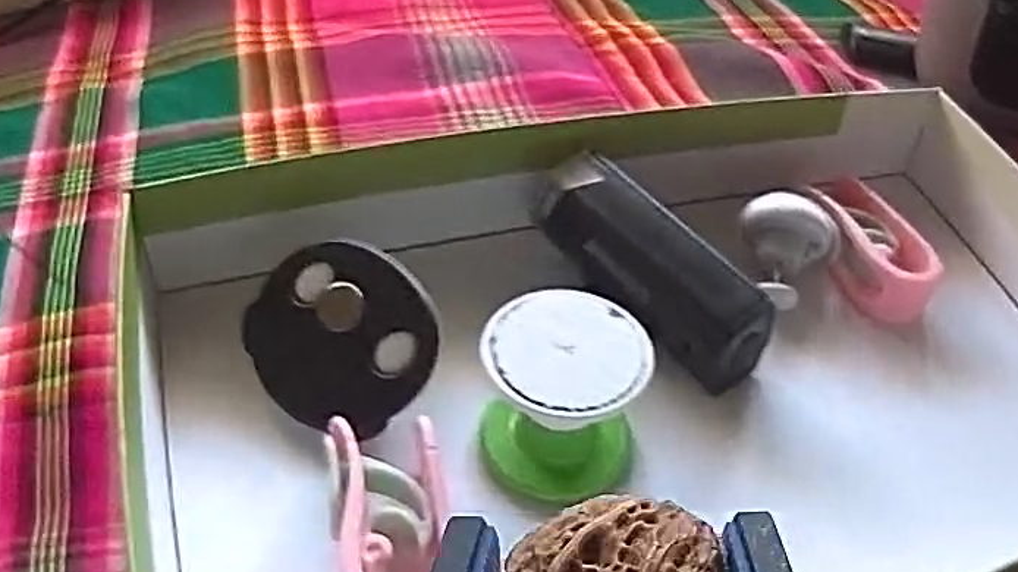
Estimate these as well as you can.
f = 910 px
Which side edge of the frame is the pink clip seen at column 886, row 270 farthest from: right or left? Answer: Left
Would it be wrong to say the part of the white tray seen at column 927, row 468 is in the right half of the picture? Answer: No
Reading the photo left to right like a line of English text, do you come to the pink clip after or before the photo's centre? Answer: After
